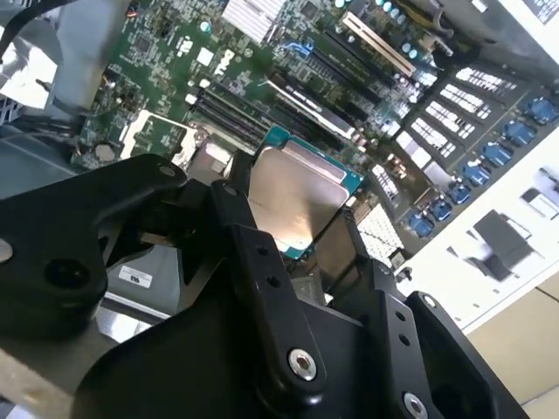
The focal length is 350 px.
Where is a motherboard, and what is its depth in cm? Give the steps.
Pixel: (333, 72)
Endpoints: (102, 81), (425, 87)
Size in the image = sqrt((425 - 102)^2 + (87 - 81)^2) = 323 px
Real size ≈ 32.7 cm
Depth = focal length * real size / size in the image = 350 * 32.7 / 323 = 35.4 cm
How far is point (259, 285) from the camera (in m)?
0.075
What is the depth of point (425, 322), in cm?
10.5
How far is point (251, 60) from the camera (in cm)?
33.6
